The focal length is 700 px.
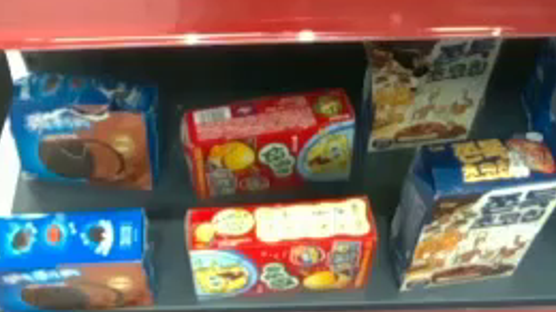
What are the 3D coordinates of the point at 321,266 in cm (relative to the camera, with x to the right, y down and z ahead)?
(3.3, 8.3, 54.3)

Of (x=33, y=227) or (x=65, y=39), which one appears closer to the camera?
(x=65, y=39)

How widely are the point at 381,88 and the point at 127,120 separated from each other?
0.663 feet

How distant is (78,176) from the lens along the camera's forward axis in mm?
601

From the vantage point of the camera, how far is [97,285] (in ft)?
1.696

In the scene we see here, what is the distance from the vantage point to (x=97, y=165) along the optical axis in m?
0.593

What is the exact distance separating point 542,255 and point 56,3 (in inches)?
18.60

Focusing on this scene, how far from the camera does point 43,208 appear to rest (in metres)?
0.603

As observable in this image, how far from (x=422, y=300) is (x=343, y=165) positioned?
12.4cm

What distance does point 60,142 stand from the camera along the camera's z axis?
0.574 meters

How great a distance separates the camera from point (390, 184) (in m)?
0.607

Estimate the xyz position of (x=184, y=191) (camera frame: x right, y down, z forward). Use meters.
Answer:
(-0.081, 0.031, 0.618)

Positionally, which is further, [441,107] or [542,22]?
[441,107]

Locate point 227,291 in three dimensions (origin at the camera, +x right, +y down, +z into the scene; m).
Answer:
(-0.039, 0.106, 0.556)

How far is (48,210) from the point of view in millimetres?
602

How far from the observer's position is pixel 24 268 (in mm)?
486

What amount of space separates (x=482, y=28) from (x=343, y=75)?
13.78 inches

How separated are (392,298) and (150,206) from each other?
215 millimetres

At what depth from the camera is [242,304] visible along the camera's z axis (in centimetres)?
56.5

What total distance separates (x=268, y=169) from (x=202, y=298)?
117 mm
